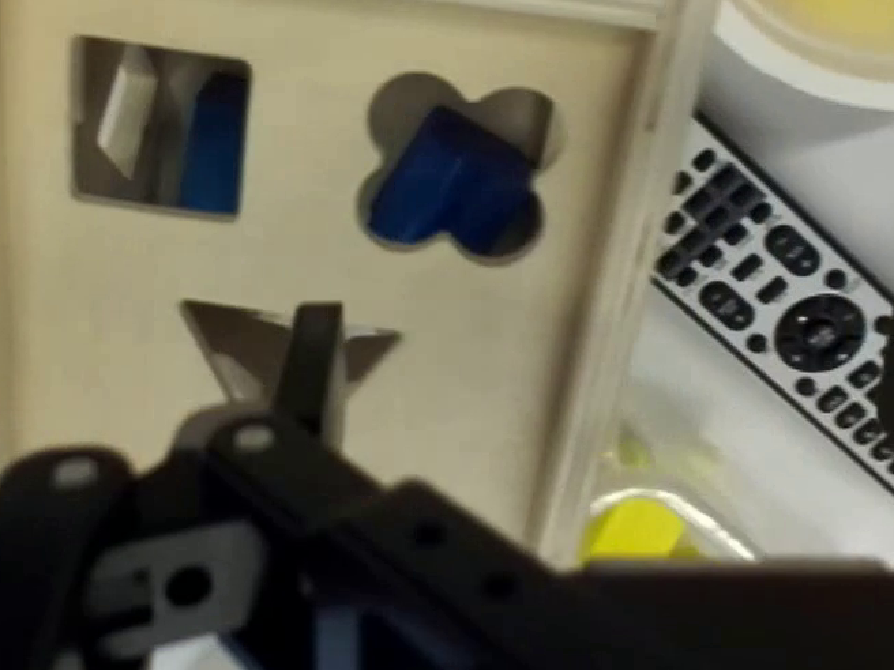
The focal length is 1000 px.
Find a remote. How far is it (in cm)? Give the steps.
Position in the image: (821, 331)
Endpoints: (769, 386), (870, 277)
Apparent size = √((870 − 769)² + (386 − 277)²) = 149 px
Real size ≈ 4.9 cm
Distance from the camera = focal length × real size ÷ apparent size = 1000 × 4.9 ÷ 149 = 32.9 cm
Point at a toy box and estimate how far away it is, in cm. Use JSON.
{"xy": [308, 142], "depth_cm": 19.3}
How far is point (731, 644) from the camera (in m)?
0.086
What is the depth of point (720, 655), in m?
0.085
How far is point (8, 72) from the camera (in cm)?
18.9
